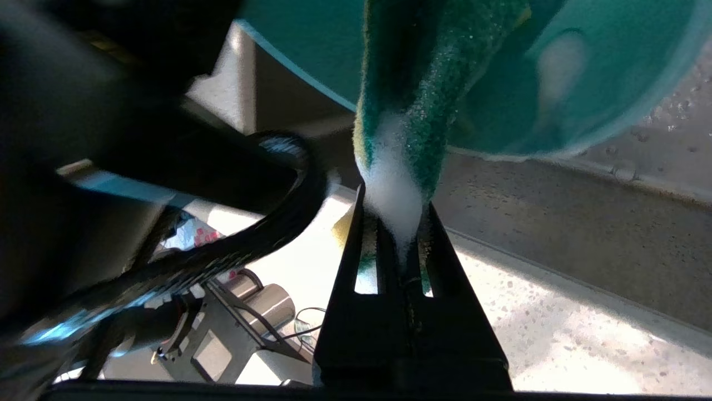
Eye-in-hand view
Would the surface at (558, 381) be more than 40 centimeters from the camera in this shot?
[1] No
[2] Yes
[1]
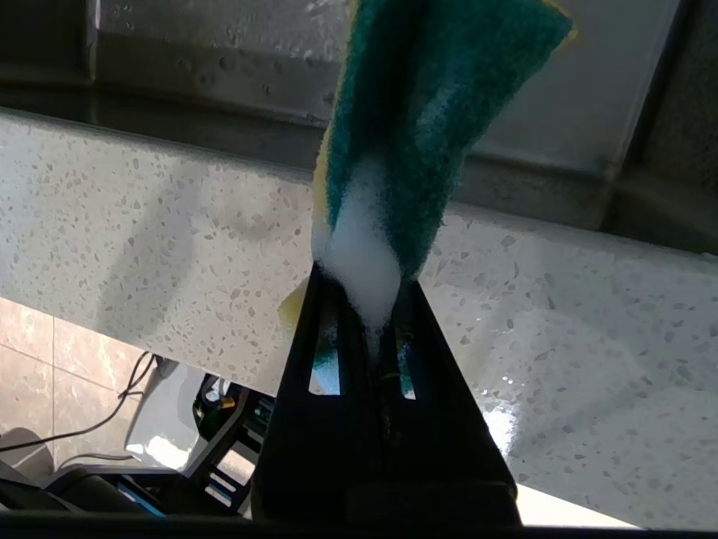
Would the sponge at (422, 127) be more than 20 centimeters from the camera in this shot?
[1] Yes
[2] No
[2]
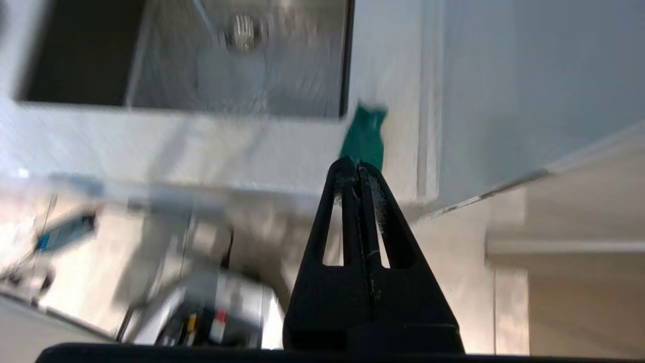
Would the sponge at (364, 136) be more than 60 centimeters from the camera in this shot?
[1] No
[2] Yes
[1]
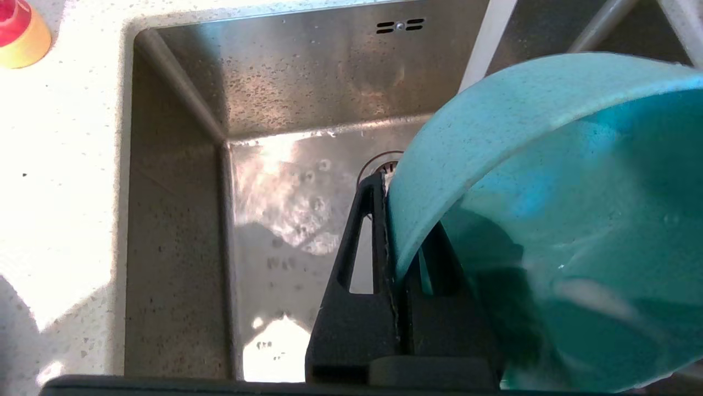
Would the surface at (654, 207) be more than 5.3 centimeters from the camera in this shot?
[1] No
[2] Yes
[2]
